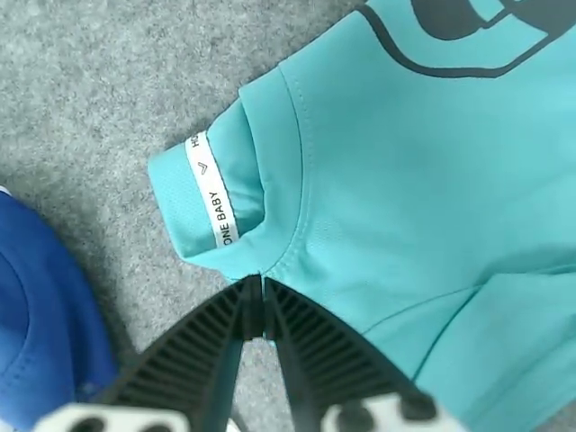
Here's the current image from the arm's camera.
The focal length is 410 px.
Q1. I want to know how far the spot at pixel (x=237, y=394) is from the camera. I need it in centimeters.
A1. 20.7 centimeters

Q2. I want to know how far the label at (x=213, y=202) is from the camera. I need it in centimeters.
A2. 17.3 centimeters

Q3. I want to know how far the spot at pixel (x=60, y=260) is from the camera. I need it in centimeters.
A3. 18.7 centimeters

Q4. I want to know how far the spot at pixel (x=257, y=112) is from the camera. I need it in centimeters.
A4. 17.3 centimeters

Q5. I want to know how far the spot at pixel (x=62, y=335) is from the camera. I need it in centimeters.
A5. 16.8 centimeters

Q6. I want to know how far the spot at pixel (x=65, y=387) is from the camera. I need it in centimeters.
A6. 16.2 centimeters

